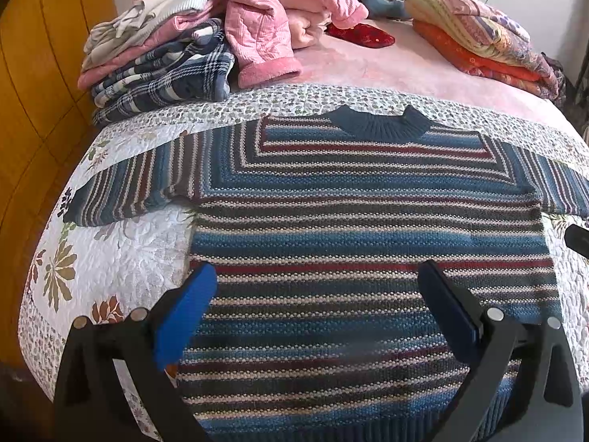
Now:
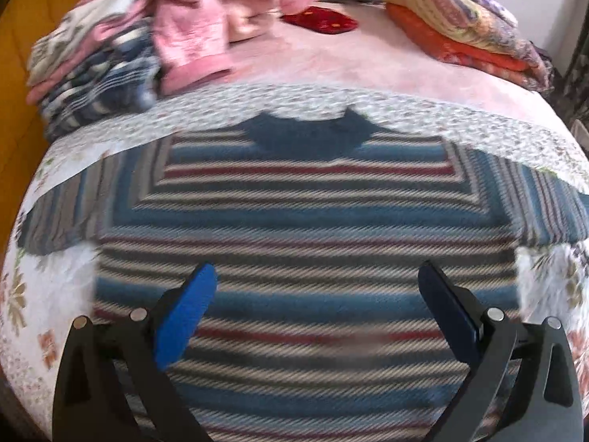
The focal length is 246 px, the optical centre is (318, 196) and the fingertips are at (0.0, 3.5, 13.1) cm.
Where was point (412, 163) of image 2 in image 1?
[460, 149]
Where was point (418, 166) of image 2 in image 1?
[464, 151]
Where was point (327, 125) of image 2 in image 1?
[395, 119]
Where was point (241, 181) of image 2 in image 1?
[337, 155]
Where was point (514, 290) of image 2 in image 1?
[543, 239]
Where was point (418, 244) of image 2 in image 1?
[473, 202]
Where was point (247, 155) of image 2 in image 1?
[337, 136]
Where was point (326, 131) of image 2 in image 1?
[395, 123]
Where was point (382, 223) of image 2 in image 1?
[446, 187]
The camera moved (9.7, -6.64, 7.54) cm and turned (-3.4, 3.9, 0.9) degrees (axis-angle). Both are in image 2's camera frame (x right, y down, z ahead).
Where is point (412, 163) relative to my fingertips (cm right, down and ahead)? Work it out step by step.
In image 1: (460, 149)
Lens distortion: too large to triangulate
Depth: about 31.4 cm
Right of the camera: about 12.7 cm
Down from the camera: about -4.4 cm
Offset = (right, down, depth) - fingertips = (12.7, -4.4, 31.4) - (0.0, 3.5, 13.1) = (12.7, -7.9, 18.3) cm
If I closed now, would that point be between the fingertips? no
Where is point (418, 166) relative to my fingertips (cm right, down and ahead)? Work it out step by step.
In image 1: (464, 151)
Lens distortion: too large to triangulate
Depth: about 31.1 cm
Right of the camera: about 13.5 cm
Down from the camera: about -4.0 cm
Offset = (right, down, depth) - fingertips = (13.5, -4.0, 31.1) - (0.0, 3.5, 13.1) = (13.5, -7.5, 18.0) cm
If I closed now, would that point be between the fingertips? no
